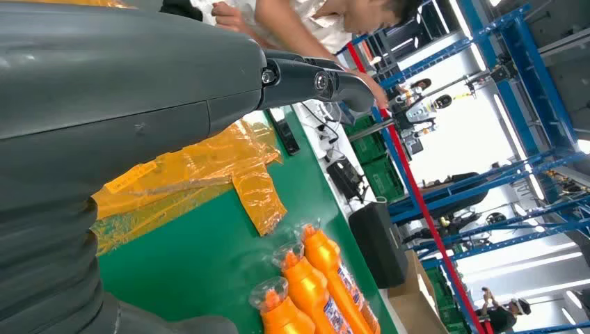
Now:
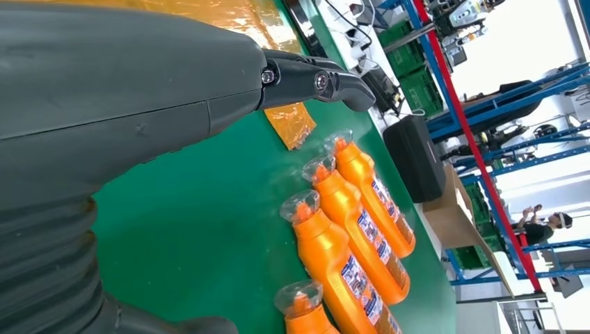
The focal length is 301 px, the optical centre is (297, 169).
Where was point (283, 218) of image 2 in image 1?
[252, 306]
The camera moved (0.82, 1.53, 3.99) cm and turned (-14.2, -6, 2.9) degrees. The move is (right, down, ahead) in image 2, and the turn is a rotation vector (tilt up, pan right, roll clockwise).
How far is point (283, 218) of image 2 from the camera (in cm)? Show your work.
In image 1: (252, 306)
Lens distortion: small
Without the rotation = (252, 306) rotated by (14.2, 6, -2.9) degrees = (291, 224)
Parallax in x = 291 − 283 = 8 px, too small to triangulate
Estimated depth ≈ 41.0 cm
